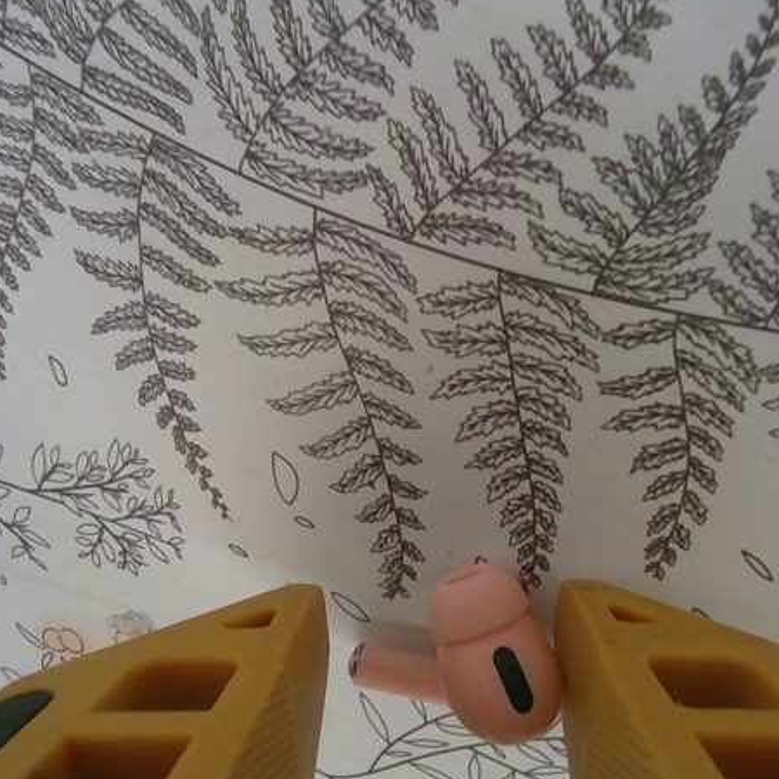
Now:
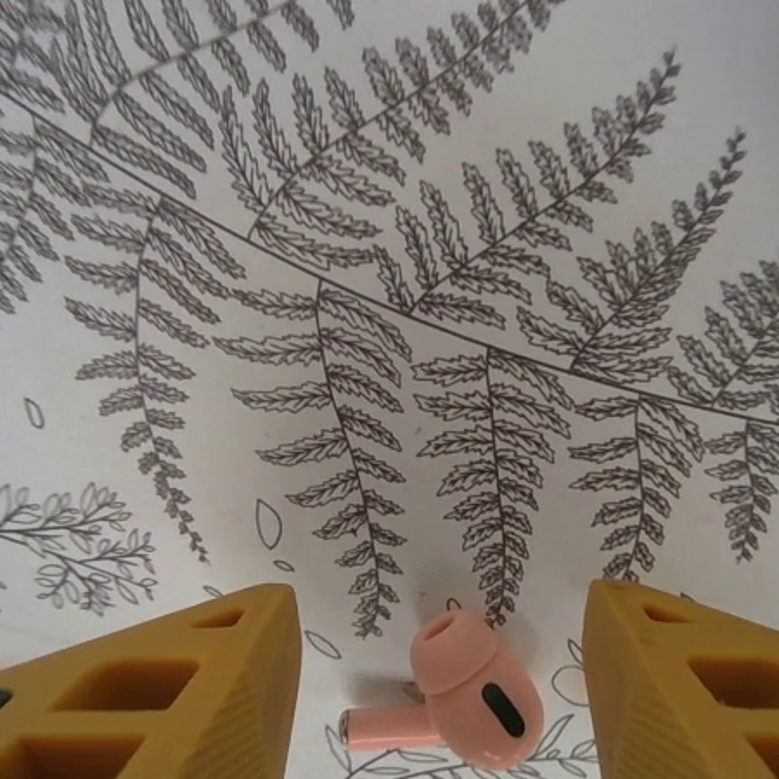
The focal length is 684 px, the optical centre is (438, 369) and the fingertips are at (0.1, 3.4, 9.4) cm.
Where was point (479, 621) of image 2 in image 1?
[510, 581]
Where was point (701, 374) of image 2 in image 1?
[751, 287]
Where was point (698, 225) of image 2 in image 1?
[735, 105]
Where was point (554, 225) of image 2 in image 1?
[563, 123]
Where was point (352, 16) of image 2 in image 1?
out of view
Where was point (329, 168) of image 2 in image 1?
[314, 84]
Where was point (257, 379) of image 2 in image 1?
[261, 323]
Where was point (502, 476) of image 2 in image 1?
[525, 418]
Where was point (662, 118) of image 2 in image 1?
out of view
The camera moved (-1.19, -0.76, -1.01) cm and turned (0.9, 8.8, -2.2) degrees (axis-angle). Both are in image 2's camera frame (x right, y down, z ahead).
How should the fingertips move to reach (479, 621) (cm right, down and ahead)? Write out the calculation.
Same point in image 1: (510, 581)
Lens distortion: small
With the camera's turn undone = (510, 581) rotated by (-0.9, -8.8, 2.2) degrees = (396, 593)
Shift in x = 396 - 479 = -83 px
Pixels from centre = 396 - 438 = -42 px
Depth = (focal length * move right - pixels from centre * move ahead) / shift = (684 * (-1.19) - (-42) * (-1.01)) / (-83) = (-813.96 - 42.42) / (-83) = -856.38 / (-83) = 10.3 cm
Right of the camera = (x - centre x) * depth / focal length = (479 - 438) * 10.3 / 684 = 0.6 cm
Down from the camera = (y - centre y) * depth / focal length = (621 - 369) * 10.3 / 684 = 3.8 cm
Offset = (right, down, depth) - fingertips = (0.6, 3.8, 10.3) - (0.1, 3.4, 9.4) = (0.5, 0.4, 0.9) cm
Between the fingers? maybe
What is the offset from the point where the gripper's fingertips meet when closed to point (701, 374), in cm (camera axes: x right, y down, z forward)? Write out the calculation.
Same point in image 1: (751, 287)
Lens distortion: small
With the camera's turn undone = (751, 287) rotated by (-0.9, -8.8, 2.2) degrees = (634, 312)
Shift in x = 634 - 701 = -67 px
Pixels from centre = 634 - 438 = 196 px
Depth = (focal length * move right - pixels from centre * move ahead) / shift = (684 * (-1.19) - 196 * (-1.01)) / (-67) = (-813.96 - (-197.96)) / (-67) = -616 / (-67) = 9.2 cm
Right of the camera = (x - centre x) * depth / focal length = (701 - 438) * 9.2 / 684 = 3.5 cm
Down from the camera = (y - centre y) * depth / focal length = (374 - 369) * 9.2 / 684 = 0.1 cm
Offset = (right, down, depth) - fingertips = (3.5, 0.1, 9.2) - (0.1, 3.4, 9.4) = (3.4, -3.3, -0.2) cm
Between the fingers? no
